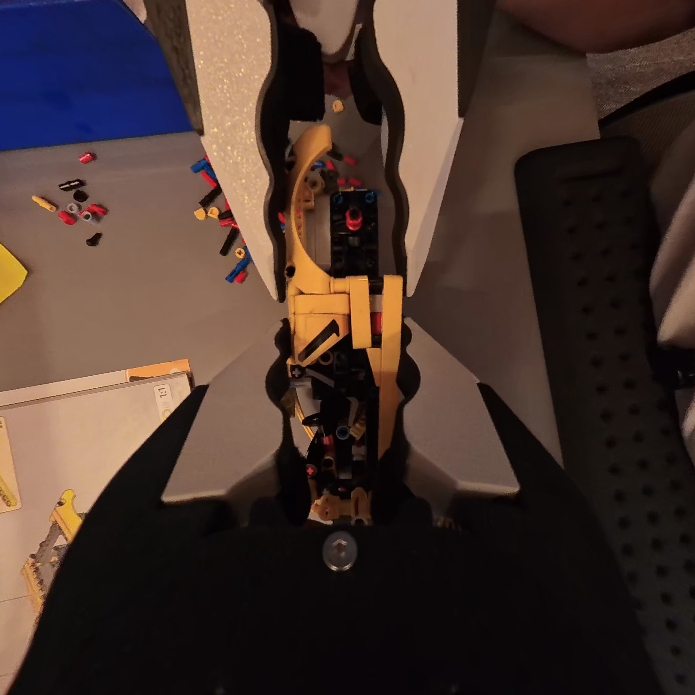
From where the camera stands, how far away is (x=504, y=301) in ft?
0.816

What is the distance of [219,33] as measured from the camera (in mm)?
86

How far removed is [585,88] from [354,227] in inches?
11.24

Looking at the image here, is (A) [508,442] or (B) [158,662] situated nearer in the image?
(B) [158,662]

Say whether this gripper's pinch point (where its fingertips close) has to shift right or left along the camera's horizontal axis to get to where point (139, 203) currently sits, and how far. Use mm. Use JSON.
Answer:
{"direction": "left", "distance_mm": 169}

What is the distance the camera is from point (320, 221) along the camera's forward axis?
0.149m

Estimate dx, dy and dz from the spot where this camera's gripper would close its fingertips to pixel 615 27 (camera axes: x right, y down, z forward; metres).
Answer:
(0.206, -0.232, 0.072)

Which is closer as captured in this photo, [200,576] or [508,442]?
[200,576]

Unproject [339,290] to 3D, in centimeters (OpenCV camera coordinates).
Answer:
(-0.3, -2.5, 12.5)

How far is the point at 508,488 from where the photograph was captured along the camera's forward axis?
2.49 inches

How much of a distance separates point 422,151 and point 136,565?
13.2 centimetres

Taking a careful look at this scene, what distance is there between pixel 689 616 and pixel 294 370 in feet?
1.205

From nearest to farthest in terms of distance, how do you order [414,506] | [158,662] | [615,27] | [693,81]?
1. [158,662]
2. [414,506]
3. [615,27]
4. [693,81]

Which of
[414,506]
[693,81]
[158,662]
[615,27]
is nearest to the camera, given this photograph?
[158,662]

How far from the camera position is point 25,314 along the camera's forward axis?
9.14 inches

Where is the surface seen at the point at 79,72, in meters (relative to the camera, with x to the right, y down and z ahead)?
(-0.161, -0.165, 0.175)

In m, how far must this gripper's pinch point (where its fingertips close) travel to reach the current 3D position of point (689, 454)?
0.299

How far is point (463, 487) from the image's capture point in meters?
0.063

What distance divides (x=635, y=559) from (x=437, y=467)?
0.973ft

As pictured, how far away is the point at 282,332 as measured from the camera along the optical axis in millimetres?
119

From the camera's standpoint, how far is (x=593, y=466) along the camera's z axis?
0.232 meters

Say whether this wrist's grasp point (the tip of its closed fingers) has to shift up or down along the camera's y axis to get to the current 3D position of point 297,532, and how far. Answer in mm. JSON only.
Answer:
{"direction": "down", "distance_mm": 47}

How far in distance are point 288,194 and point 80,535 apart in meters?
0.129

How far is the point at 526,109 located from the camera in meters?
0.250

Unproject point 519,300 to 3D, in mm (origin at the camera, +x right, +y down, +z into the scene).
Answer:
(147, -40, 249)

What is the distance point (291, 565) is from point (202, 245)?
25.1 cm
